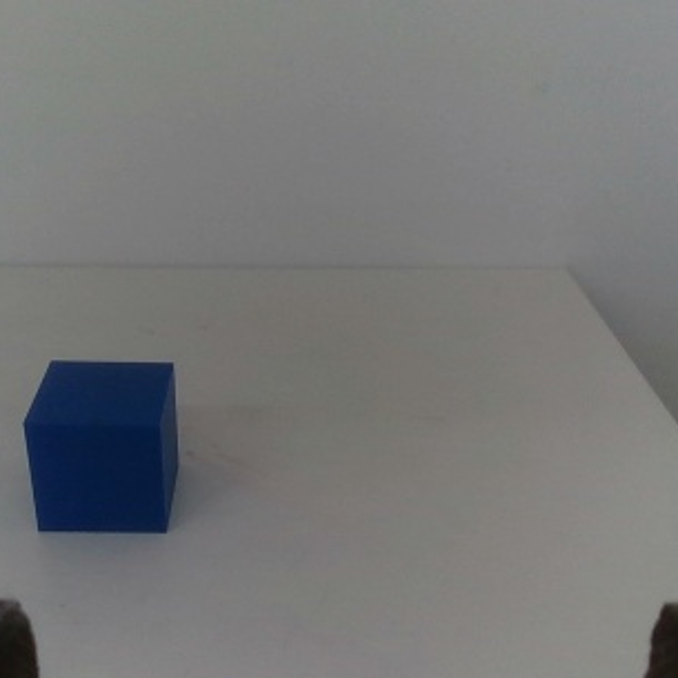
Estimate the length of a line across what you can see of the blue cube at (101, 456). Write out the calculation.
Physical span: about 6.9 cm
Edge pixels: (101, 363), (101, 532)
Apparent span = 532 - 363 = 169 px
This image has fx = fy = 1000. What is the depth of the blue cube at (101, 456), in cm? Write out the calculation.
Distance = focal length * physical span / apparent span = 1000 * 6.9 / 169 = 40.8 cm
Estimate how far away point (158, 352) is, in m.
0.551
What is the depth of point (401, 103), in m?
0.617
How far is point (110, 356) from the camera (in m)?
0.545
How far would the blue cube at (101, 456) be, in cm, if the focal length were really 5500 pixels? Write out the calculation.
Distance = focal length * physical span / apparent span = 5500 * 6.9 / 169 = 224.6 cm
